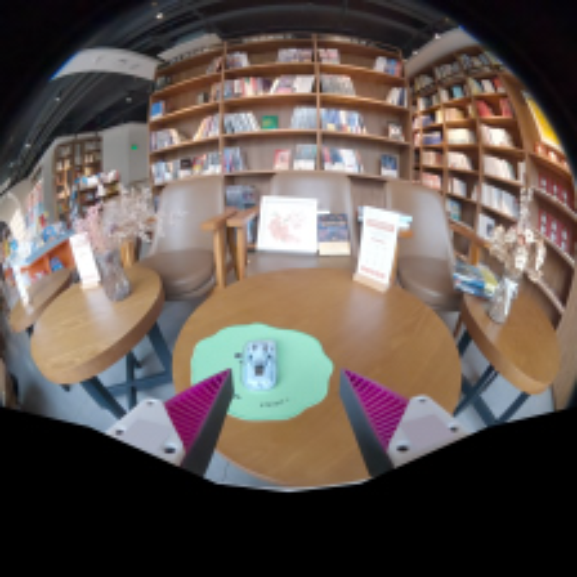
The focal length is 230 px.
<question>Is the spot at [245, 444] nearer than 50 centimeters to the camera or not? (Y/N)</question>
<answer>Y</answer>
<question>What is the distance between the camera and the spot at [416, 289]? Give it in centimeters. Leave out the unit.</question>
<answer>83.6</answer>
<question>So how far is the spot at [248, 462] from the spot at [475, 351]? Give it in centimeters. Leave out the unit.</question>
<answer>143.4</answer>
